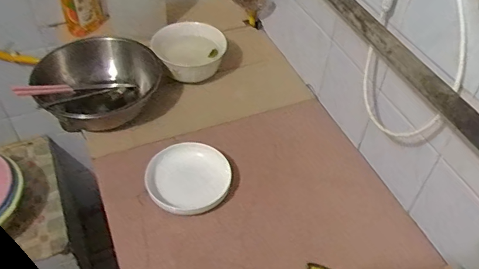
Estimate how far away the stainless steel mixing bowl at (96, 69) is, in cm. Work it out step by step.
Edges: (28, 80), (161, 80)
True size ~ 25.7 cm
Size in pixels = 161 - 28 = 133 px
Focal length ~ 440 px
Depth = focal length * true size / size in pixels = 440 * 25.7 / 133 = 85.0 cm
